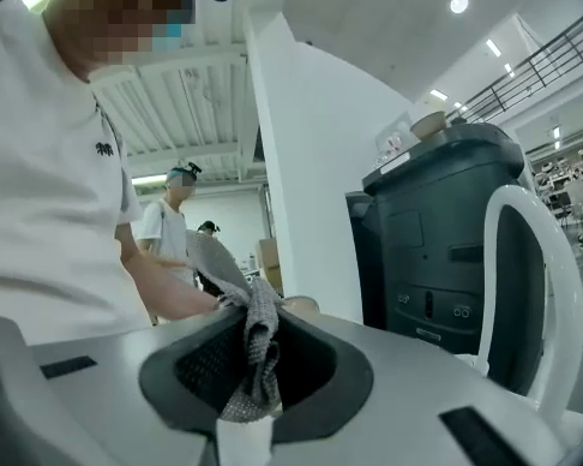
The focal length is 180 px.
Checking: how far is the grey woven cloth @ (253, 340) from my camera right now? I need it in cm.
8.9 centimetres
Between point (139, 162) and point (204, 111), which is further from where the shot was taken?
point (139, 162)
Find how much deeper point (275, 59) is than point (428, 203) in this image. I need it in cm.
16.0 centimetres
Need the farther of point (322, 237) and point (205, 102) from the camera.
point (205, 102)
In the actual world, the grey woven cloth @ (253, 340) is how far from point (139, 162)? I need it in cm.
330.6 centimetres
